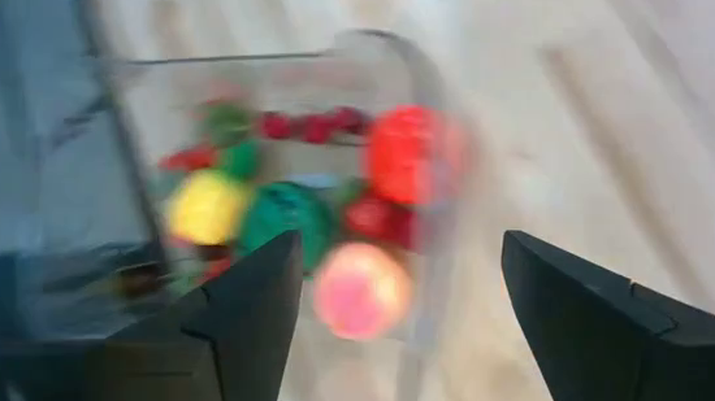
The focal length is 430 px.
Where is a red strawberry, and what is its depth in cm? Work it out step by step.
Location: (347, 117)
Opposite edges: (332, 120), (367, 120)
Apparent span = 367 - 332 = 35 px
Physical span ≈ 2.3 cm
Distance = focal length · physical span / apparent span = 430 · 2.3 / 35 = 28.3 cm
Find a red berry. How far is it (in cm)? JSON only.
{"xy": [276, 123], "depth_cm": 29.9}
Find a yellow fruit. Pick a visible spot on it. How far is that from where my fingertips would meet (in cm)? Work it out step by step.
Where the fingertips would meet: pixel (415, 248), depth ≈ 10.9 cm
Yellow fruit: pixel (212, 199), depth ≈ 27.7 cm
Forward = object depth - fingertip depth = 27.7 - 10.9 = 16.8 cm
Right of the fingertips ≈ -11.6 cm
Down from the fingertips ≈ -0.3 cm
Distance = √(forward² + right² + down²) = √(16.8² + (-11.6)² + (-0.3)²) = 20.4 cm
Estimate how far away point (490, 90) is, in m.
0.24
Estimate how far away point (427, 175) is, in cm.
22.9
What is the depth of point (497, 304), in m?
0.24
